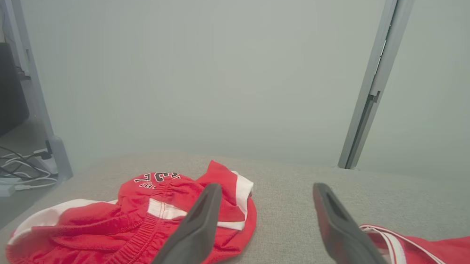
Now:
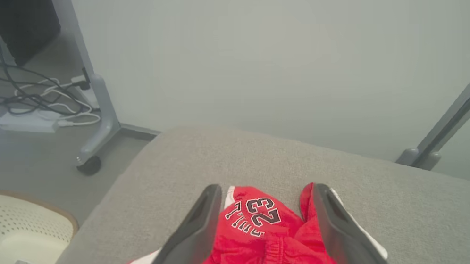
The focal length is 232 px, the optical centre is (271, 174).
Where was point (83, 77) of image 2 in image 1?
[45, 149]
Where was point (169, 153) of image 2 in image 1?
[105, 165]
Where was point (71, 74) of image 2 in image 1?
[34, 148]
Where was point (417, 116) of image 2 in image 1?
[327, 138]
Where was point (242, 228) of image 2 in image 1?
[147, 186]
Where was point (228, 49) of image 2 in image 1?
[167, 102]
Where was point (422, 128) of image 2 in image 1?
[335, 148]
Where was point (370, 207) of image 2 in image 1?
[265, 180]
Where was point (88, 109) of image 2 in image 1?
[47, 175]
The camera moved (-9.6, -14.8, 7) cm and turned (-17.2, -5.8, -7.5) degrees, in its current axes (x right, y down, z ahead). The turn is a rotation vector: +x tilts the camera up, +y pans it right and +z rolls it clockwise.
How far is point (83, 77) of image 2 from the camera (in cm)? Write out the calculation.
Match in image 1: (45, 149)
Lens distortion: too large to triangulate
Depth ≈ 102.0 cm
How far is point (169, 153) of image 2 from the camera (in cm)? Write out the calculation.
Match in image 1: (105, 165)
Lens distortion: small
Without the rotation = (105, 165) rotated by (17.2, 5.8, 7.5) degrees = (135, 74)
Disparity in y = 74 - 153 = -79 px
Pixels from centre = 74 - 174 = -100 px
Depth = (focal length * move down - pixels from centre * move ahead) / disparity = (232 * (-14.8) - (-100) * 7) / (-79) = (-3433.6 - (-700)) / (-79) = -2733.6 / (-79) = 34.6 cm
